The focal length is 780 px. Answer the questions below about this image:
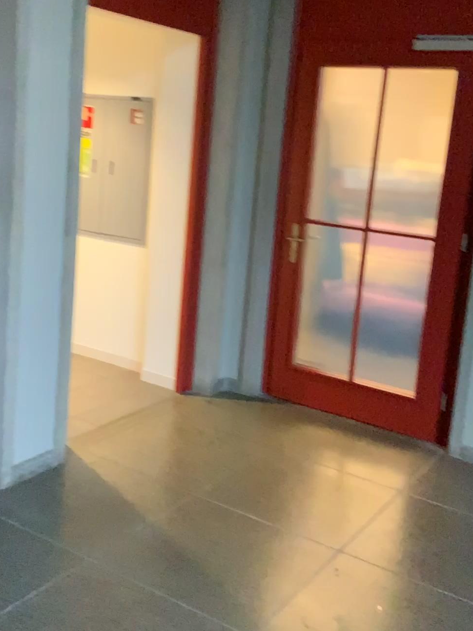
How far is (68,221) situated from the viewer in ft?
11.4

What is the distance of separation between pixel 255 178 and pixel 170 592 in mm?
2556

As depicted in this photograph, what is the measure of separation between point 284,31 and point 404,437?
2355 millimetres

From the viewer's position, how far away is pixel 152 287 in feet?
15.4

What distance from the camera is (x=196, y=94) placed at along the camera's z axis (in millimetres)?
4327

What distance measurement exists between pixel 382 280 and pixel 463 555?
5.36ft

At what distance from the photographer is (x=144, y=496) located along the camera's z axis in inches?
133

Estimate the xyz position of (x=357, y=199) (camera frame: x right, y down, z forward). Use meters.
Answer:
(0.67, -0.64, 4.32)

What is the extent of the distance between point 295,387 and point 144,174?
1.57m

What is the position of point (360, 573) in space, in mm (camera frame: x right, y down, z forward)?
(455, 941, 2950)

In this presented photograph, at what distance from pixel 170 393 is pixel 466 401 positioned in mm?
1689

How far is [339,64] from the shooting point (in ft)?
13.8

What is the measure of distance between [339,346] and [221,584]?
1992 mm

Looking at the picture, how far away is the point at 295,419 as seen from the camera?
4445mm

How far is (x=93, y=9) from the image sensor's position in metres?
3.56

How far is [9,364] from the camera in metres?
3.31

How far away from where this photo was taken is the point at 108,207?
4.89 meters

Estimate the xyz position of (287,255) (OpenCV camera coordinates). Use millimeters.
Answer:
(303, -359, 4606)
